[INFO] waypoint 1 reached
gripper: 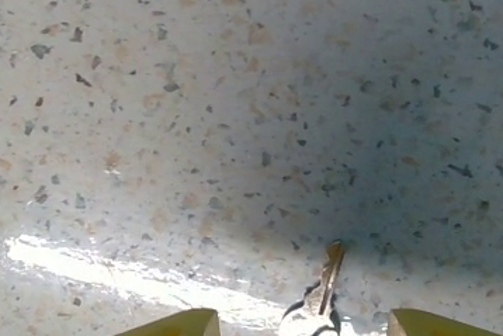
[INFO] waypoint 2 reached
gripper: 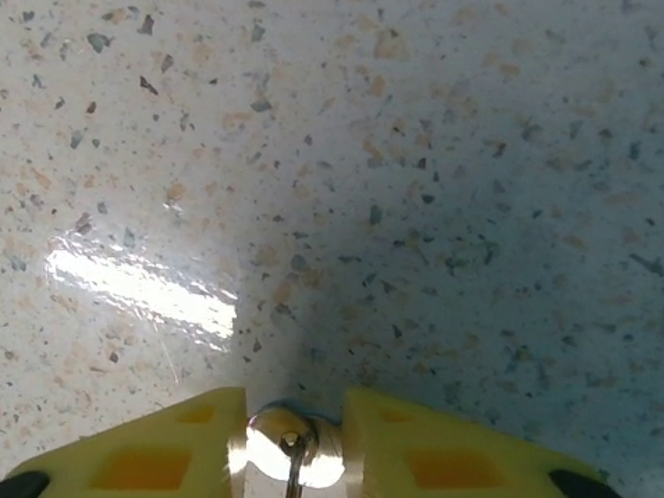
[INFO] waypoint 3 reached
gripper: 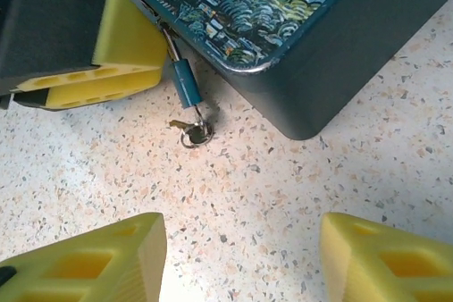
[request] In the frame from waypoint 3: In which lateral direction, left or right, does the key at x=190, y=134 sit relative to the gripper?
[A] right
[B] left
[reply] B
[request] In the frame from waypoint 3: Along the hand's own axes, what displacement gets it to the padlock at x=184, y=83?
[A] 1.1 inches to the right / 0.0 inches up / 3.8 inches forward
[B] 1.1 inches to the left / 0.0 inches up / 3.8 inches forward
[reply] B
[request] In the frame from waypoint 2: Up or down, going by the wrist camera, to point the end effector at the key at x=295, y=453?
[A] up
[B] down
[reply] B
